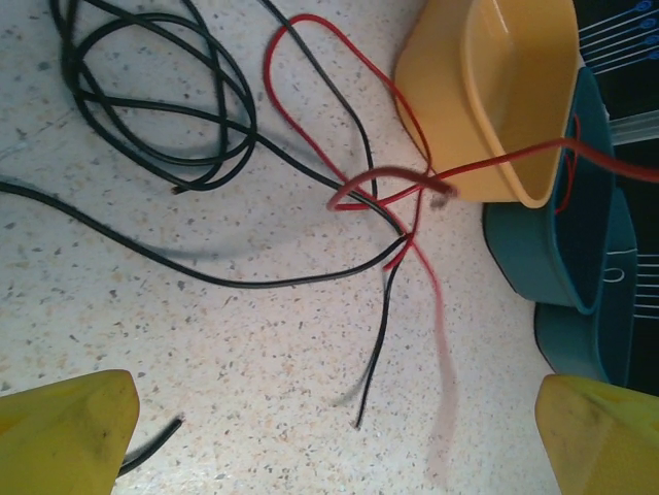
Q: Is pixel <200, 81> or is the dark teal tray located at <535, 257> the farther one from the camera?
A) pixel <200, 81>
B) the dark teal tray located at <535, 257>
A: B) the dark teal tray located at <535, 257>
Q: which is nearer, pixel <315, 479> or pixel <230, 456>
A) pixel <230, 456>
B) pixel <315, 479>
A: A) pixel <230, 456>
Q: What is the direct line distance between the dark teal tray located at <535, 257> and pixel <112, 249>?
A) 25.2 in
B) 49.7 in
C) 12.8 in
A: C) 12.8 in
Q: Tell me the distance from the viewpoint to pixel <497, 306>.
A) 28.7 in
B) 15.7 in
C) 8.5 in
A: B) 15.7 in
